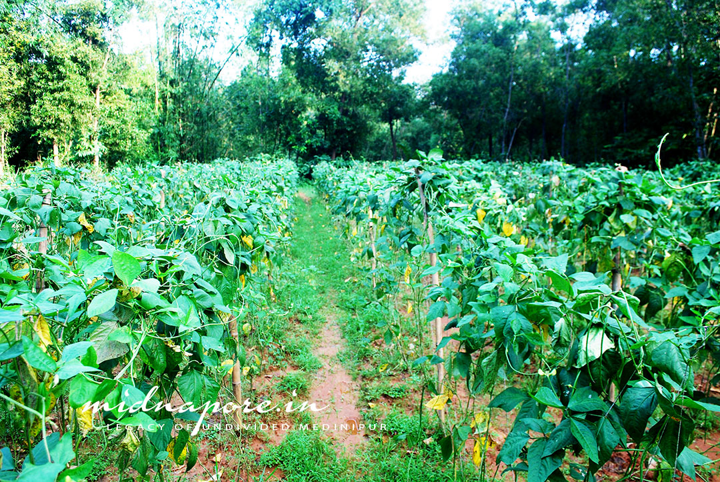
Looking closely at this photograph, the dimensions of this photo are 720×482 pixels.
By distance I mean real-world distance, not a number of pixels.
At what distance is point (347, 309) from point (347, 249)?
2441 mm

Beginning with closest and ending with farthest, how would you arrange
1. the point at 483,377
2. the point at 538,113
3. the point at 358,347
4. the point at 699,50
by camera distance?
the point at 483,377 < the point at 358,347 < the point at 699,50 < the point at 538,113

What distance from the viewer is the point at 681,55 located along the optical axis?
43.7ft

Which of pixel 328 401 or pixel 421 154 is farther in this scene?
pixel 328 401

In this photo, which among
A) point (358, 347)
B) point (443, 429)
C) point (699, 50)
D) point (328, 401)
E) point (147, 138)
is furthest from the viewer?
point (147, 138)

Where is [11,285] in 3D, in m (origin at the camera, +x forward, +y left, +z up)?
(1.11, 0.92, -0.12)

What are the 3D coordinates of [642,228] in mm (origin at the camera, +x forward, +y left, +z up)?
(2676, -1800, 81)

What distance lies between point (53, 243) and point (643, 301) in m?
3.13

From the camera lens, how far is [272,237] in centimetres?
225

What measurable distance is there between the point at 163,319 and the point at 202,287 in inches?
11.7

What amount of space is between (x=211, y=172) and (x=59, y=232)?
15.4 ft

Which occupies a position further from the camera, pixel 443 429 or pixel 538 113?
pixel 538 113

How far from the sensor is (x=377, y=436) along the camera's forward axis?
226cm

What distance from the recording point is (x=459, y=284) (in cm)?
177

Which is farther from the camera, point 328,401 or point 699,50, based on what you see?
point 699,50

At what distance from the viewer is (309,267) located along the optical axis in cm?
522

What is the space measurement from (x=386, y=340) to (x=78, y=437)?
1813 millimetres

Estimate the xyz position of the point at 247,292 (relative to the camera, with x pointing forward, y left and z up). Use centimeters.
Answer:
(255, 68, -31)

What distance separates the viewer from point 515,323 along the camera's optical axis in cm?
114

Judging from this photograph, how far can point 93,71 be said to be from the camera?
1577 cm

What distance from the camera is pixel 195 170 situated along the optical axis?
7309 millimetres

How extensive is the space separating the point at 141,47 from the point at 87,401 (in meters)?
21.6

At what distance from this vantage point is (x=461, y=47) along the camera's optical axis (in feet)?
72.1
